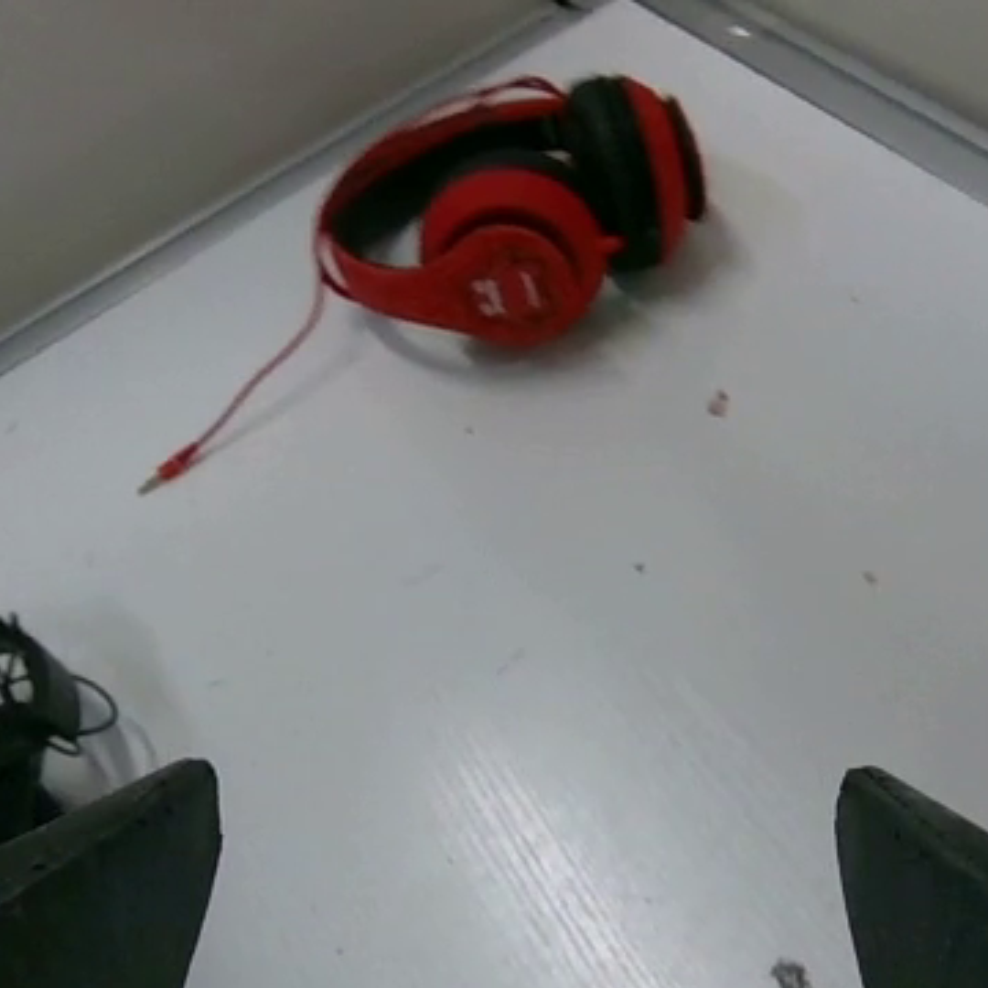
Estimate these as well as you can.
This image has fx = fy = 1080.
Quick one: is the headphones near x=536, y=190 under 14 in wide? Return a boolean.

true

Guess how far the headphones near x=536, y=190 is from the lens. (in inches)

18.4

